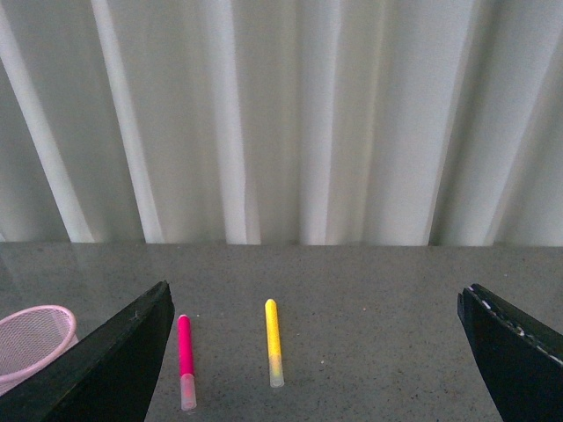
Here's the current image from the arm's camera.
<question>gripper to the pink pen move?? left right up down fwd back
Round it.</question>
<answer>left: 0.14 metres; down: 0.29 metres; forward: 0.25 metres</answer>
